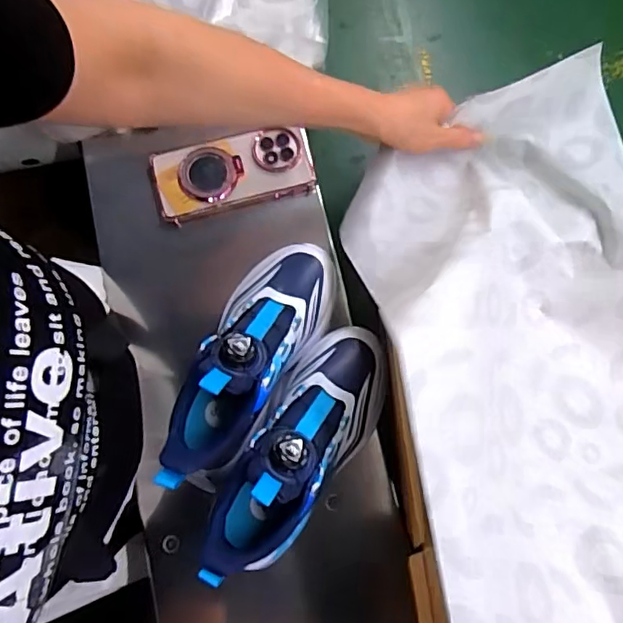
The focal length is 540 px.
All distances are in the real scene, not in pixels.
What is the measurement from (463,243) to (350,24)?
1.273 feet

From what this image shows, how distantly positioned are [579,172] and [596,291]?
0.342ft

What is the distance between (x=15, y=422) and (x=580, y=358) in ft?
1.423

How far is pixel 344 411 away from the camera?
1.501 feet

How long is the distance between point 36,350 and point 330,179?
41.2 centimetres

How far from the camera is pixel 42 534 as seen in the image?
26.8 cm

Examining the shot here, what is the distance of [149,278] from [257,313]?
215 millimetres

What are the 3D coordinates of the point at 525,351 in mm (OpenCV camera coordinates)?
(190, 35, 461)

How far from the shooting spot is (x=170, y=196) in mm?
565

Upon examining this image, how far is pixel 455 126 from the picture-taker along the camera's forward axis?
1.615ft

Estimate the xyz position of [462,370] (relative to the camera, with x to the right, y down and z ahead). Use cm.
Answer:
(10.4, 4.1, 36.1)

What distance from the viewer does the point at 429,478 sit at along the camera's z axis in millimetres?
327

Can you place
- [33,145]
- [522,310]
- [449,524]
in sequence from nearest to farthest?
[449,524], [522,310], [33,145]

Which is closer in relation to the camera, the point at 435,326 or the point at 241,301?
the point at 435,326

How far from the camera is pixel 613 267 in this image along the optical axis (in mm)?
446

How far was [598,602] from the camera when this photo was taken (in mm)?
381

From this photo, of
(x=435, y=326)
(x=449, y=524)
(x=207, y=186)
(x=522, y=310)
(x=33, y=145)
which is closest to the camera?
(x=449, y=524)

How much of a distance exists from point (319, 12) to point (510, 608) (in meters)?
0.562

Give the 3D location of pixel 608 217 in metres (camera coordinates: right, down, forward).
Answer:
(0.253, -0.081, 0.440)

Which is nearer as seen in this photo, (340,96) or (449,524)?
(449,524)

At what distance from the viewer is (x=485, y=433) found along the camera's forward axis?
0.357 m

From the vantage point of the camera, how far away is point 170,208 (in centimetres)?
56.1
